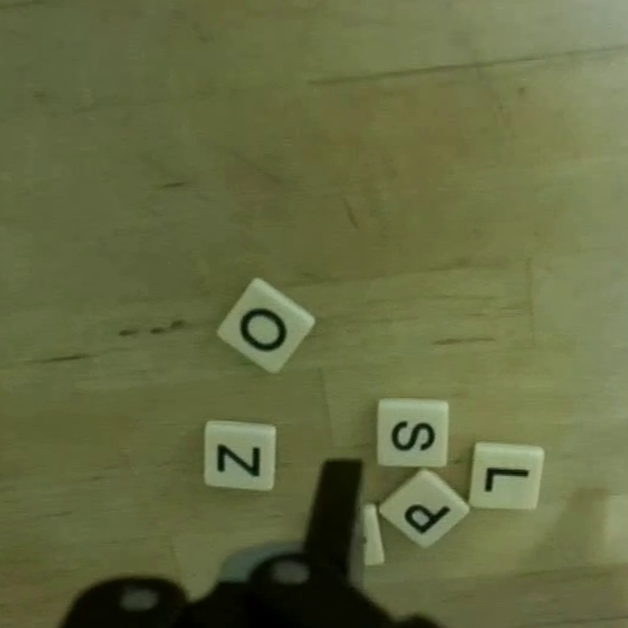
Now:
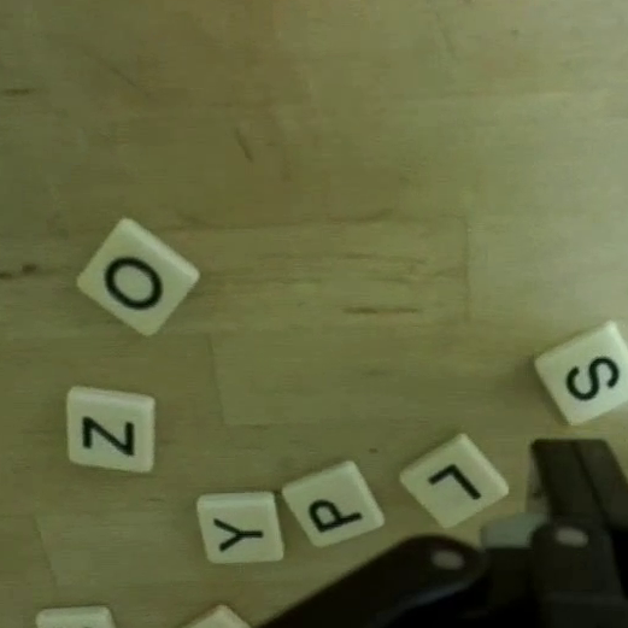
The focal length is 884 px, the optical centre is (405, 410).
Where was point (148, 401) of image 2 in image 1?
[271, 429]
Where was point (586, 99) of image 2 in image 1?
[619, 161]
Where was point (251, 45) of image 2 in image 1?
[356, 137]
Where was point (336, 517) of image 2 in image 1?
[430, 519]
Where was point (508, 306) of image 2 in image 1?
[565, 331]
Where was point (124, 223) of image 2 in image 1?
[256, 282]
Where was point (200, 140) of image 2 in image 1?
[316, 212]
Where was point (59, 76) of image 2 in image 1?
[207, 170]
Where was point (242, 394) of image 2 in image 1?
[348, 419]
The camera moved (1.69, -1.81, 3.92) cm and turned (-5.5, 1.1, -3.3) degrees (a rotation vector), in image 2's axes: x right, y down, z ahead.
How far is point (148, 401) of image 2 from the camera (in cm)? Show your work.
Same point in image 1: (271, 429)
Lens distortion: small
Without the rotation = (271, 429) rotated by (5.5, -1.1, 3.3) degrees = (255, 336)
Disparity in x = 255 − 148 = 107 px
Pixels from centre = 255 − 405 = -150 px
Depth = (focal length × move right − pixels from centre × move ahead) ÷ disparity = (884 × 1.69 − (-150) × 3.92) ÷ 107 = (1493.96 − (-588)) ÷ 107 = 2081.96 ÷ 107 = 19.5 cm
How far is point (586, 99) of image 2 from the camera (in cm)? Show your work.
Same point in image 1: (619, 161)
Lens distortion: small
Without the rotation = (619, 161) rotated by (5.5, -1.1, 3.3) degrees = (624, 81)
Disparity in x = 624 − 586 = 38 px
Pixels from centre = 624 − 405 = 219 px
Depth = (focal length × move right − pixels from centre × move ahead) ÷ disparity = (884 × 1.69 − 219 × 3.92) ÷ 38 = (1493.96 − 858.48) ÷ 38 = 635.48 ÷ 38 = 16.7 cm
